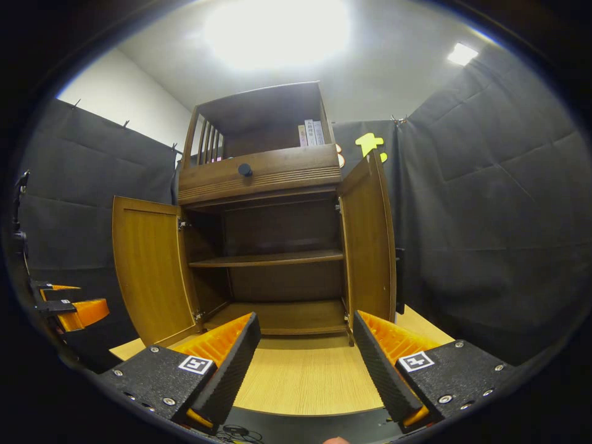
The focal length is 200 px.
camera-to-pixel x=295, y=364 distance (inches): 17.8
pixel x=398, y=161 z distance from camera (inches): 51.3
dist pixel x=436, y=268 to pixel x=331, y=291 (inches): 23.0
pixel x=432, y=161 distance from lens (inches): 34.8
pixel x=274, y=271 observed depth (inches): 33.2
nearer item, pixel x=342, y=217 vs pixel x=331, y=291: pixel x=342, y=217
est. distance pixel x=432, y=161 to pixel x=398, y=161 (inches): 17.4
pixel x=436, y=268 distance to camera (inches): 32.3
